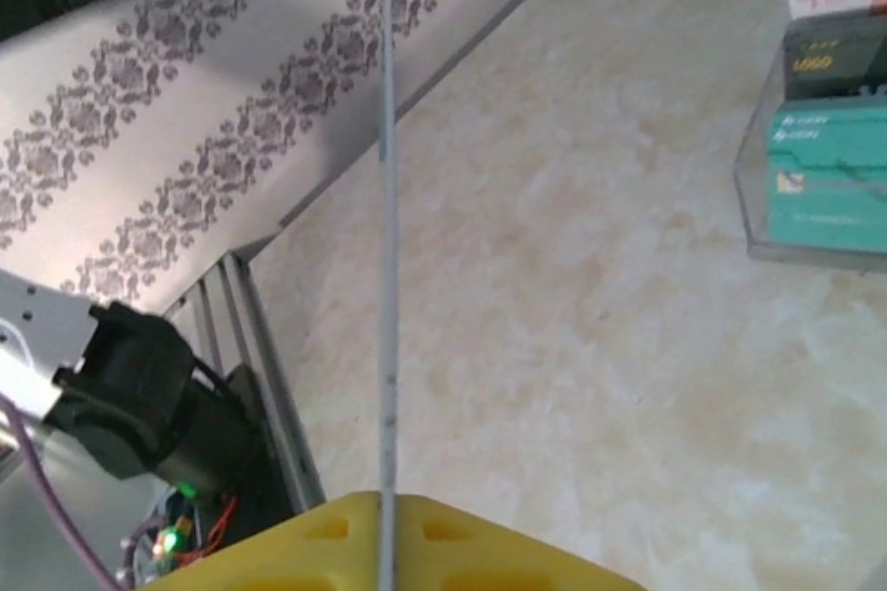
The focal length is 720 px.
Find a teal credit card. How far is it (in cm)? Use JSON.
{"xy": [862, 169], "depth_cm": 29.6}
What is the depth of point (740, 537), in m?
0.272
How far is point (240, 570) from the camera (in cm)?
7.1
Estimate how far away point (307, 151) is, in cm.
76.2
